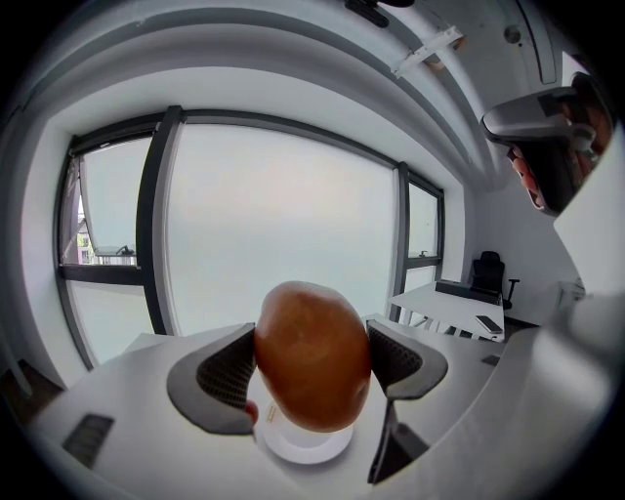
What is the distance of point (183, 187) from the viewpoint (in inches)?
21.67

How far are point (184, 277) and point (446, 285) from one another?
156.6 cm

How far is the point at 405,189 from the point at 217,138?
1.353 metres

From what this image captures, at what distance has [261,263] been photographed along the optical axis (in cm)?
75.1

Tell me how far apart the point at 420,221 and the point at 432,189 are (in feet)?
1.338

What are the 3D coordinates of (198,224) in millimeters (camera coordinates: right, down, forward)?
(-550, -125, 605)

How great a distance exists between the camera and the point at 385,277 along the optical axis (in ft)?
3.835

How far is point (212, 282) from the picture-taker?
0.655m

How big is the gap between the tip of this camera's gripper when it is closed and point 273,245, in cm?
69.8

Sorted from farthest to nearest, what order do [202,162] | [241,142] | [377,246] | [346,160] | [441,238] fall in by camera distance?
[441,238] > [377,246] > [346,160] > [241,142] > [202,162]

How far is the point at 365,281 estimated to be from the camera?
1.072m

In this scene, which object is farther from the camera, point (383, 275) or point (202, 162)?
point (383, 275)

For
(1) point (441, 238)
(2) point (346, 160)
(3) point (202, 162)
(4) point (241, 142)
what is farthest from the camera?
(1) point (441, 238)

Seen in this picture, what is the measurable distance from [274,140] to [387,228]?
101.9 centimetres

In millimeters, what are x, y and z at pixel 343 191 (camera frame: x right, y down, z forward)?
(202, -380, 916)

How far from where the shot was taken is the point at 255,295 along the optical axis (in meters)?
0.751

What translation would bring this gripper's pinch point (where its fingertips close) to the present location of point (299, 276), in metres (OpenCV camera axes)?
(-0.084, 0.104, 0.736)

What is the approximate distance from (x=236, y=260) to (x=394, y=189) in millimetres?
1289

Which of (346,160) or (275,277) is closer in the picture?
(275,277)

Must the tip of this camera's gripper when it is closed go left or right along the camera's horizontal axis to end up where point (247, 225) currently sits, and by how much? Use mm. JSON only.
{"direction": "left", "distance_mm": 336}

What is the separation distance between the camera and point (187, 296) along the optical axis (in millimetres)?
600

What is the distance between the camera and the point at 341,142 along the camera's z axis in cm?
80.7

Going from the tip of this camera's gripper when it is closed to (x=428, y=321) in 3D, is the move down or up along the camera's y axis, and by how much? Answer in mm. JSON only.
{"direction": "down", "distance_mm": 313}

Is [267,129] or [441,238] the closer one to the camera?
[267,129]

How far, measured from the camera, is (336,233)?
3.026ft

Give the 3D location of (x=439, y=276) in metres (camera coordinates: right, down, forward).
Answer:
(1.569, 0.333, 1.467)

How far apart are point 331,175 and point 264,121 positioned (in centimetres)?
50.2
